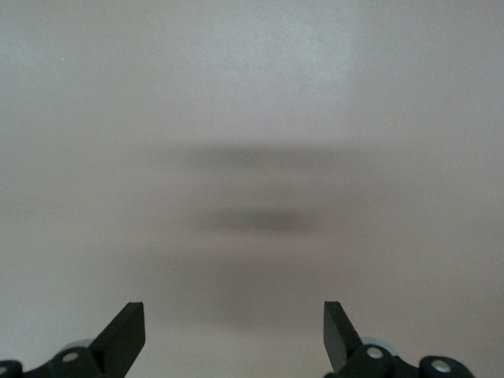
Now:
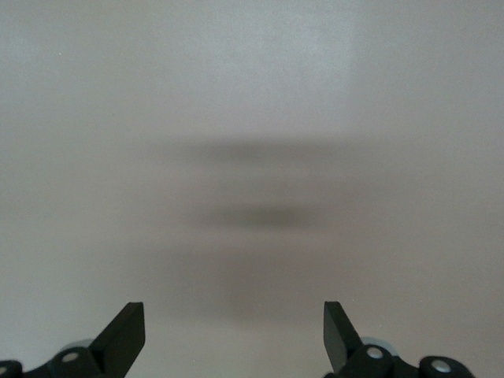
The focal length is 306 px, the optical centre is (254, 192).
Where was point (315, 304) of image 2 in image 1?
[314, 309]
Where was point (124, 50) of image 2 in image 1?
[126, 56]
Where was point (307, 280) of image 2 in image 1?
[303, 286]
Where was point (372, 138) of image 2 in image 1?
[369, 147]
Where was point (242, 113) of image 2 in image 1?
[242, 121]
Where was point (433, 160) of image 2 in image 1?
[429, 169]
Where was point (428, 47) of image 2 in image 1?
[424, 59]
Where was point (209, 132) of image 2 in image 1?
[209, 139]
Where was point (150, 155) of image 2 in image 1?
[150, 160]
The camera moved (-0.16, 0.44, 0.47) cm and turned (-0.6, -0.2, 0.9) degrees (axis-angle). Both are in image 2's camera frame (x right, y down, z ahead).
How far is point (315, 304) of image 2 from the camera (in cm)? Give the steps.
Match in image 1: (314, 309)
Lens distortion: small
With the camera's turn undone = (314, 309) rotated by (0.6, 0.2, -0.9) degrees = (317, 304)
Disparity in x = 317 - 315 = 2 px, too small to triangulate
Depth ≈ 49.4 cm
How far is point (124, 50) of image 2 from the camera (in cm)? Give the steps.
Match in image 1: (126, 56)
Lens distortion: small
With the camera's turn undone = (126, 56) rotated by (0.6, 0.2, -0.9) degrees = (125, 54)
Disparity in y = 54 - 50 = 4 px, too small to triangulate
Depth ≈ 39.6 cm
